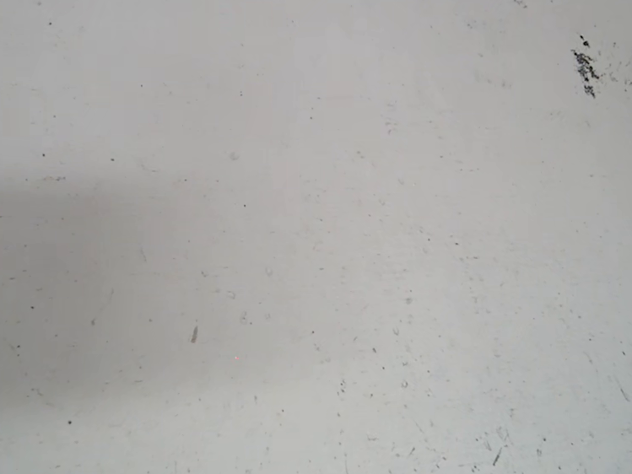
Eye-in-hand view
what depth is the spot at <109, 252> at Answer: 28.5 cm
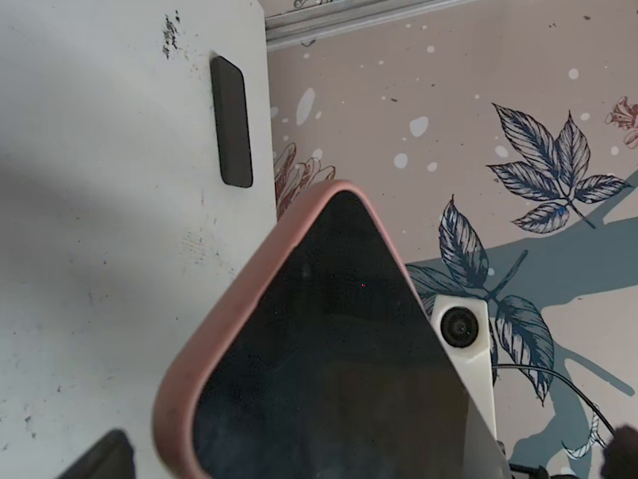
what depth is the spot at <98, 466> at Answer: 9.1 cm
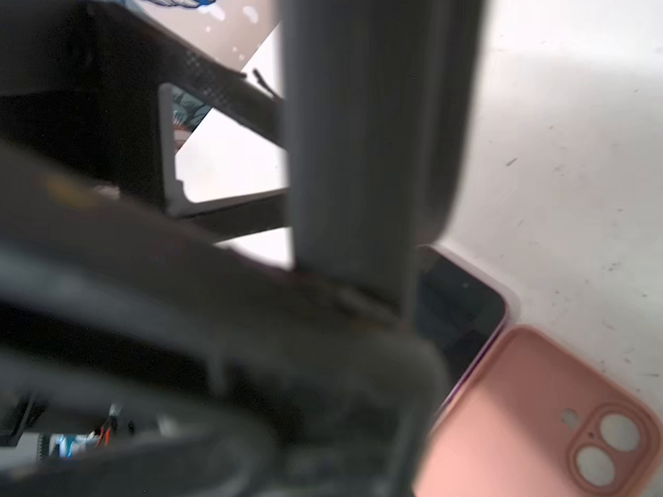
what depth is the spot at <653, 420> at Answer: 14.9 cm
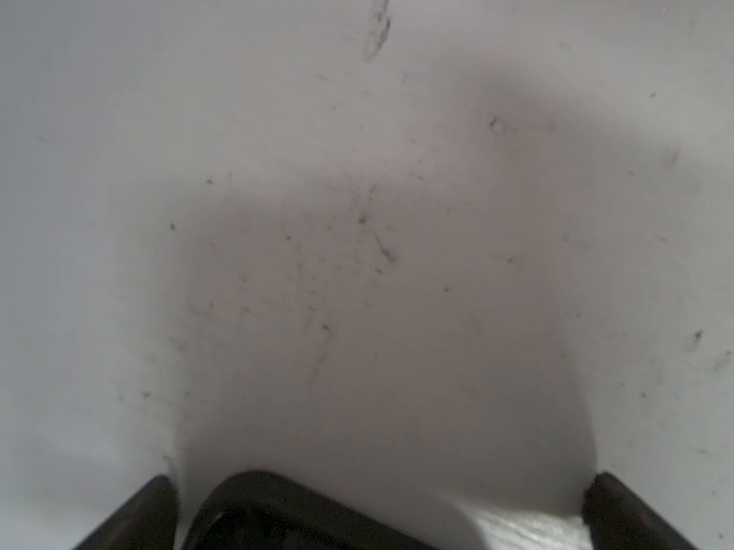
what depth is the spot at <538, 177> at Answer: 7.4 cm
